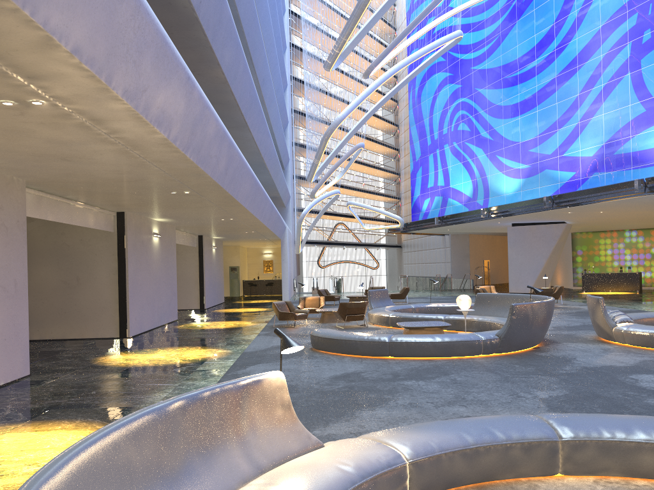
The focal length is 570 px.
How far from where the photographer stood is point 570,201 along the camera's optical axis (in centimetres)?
2533

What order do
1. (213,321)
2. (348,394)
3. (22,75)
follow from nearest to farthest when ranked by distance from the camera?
(22,75) → (348,394) → (213,321)

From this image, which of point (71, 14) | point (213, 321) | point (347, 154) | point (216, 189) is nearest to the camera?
point (71, 14)

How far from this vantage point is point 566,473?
14.8 feet

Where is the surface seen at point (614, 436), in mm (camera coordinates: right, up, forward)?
(2276, -1360, 4477)

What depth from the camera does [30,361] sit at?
11.6 m

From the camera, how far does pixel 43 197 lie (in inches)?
448

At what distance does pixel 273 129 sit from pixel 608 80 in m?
15.1

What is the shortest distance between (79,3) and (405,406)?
5.46 metres

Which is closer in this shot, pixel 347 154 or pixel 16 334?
pixel 16 334

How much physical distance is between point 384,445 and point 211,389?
141 centimetres

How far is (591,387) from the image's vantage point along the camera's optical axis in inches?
309

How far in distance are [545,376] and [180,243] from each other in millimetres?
17279

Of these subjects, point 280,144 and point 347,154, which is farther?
point 280,144

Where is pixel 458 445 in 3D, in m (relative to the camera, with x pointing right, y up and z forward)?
(1.01, -1.39, 4.34)

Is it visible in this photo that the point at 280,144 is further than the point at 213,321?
Yes

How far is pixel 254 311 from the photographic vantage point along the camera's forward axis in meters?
24.3

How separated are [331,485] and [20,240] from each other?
27.4 ft

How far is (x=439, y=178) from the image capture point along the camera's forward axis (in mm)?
37632

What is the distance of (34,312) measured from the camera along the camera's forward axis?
15320 mm

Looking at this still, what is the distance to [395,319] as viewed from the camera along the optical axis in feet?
51.9

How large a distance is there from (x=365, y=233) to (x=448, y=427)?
49440 mm

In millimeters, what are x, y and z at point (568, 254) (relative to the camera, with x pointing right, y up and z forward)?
(16002, 667, 37471)
